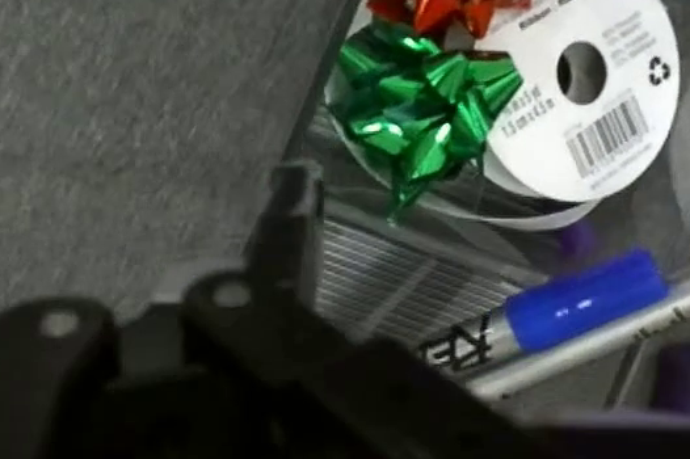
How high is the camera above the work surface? 0.314 m.
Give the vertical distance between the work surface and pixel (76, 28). 0.000 m.
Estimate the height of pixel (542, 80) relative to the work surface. 0.038 m.
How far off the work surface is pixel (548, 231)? 0.019 m.
